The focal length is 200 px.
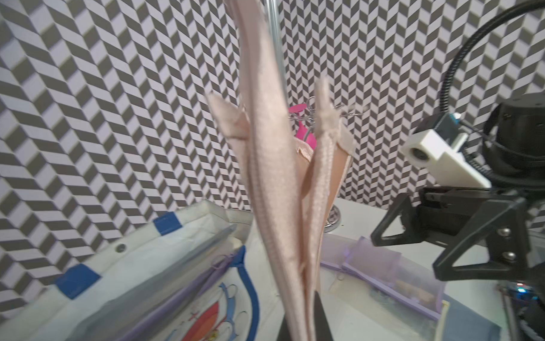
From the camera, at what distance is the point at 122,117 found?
0.45 meters

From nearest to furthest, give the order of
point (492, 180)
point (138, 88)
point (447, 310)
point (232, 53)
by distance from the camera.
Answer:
1. point (492, 180)
2. point (447, 310)
3. point (138, 88)
4. point (232, 53)

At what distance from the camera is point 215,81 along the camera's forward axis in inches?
23.37

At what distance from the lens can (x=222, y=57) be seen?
1.949 feet

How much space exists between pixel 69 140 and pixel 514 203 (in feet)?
2.03

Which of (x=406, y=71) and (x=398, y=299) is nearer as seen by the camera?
(x=398, y=299)

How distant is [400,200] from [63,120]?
0.56 m

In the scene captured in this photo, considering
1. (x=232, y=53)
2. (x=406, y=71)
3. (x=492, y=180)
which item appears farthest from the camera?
(x=232, y=53)

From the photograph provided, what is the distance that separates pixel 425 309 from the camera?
1.163 feet

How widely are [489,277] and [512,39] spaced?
0.52 m

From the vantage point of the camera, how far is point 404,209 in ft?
0.82

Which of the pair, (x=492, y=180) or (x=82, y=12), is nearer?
(x=492, y=180)

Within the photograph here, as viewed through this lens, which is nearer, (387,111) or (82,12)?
(82,12)

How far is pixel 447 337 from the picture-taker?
32.5cm

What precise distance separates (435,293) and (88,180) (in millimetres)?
732

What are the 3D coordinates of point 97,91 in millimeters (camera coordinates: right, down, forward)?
(-327, -137, 410)

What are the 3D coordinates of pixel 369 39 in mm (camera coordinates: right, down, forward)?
(270, -337, 549)

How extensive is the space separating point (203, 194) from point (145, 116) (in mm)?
254

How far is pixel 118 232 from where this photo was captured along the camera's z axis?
47.0 centimetres

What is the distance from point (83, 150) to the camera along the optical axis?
1.346ft

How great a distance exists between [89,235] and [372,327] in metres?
0.59

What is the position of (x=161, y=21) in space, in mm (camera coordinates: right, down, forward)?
(-235, -296, 462)

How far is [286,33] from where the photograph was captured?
68.8 centimetres
